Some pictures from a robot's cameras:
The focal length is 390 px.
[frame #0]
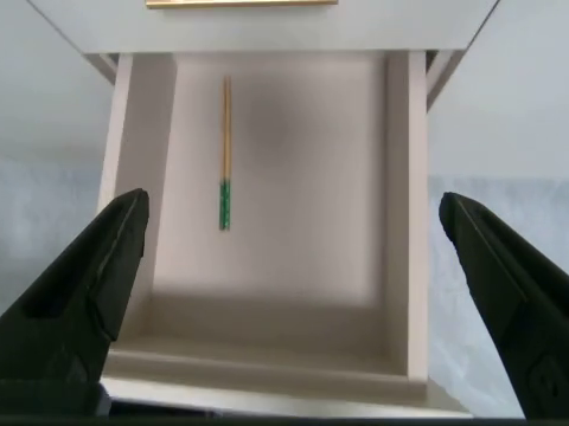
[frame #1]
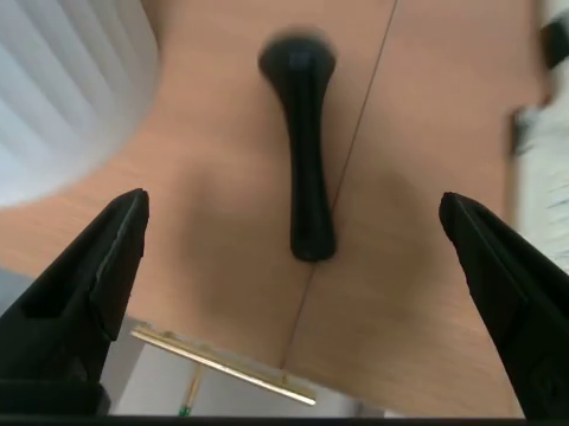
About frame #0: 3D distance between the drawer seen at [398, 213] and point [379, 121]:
151 millimeters
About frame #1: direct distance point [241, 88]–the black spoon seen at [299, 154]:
59 millimeters
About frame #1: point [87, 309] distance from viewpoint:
78 millimeters
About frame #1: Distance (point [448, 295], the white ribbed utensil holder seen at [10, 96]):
198 millimeters
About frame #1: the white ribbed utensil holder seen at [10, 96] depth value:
145 millimeters
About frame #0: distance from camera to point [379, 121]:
528 millimeters
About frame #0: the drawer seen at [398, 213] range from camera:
443 millimeters
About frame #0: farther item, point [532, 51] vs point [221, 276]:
point [221, 276]
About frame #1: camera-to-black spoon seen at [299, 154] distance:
193 millimeters
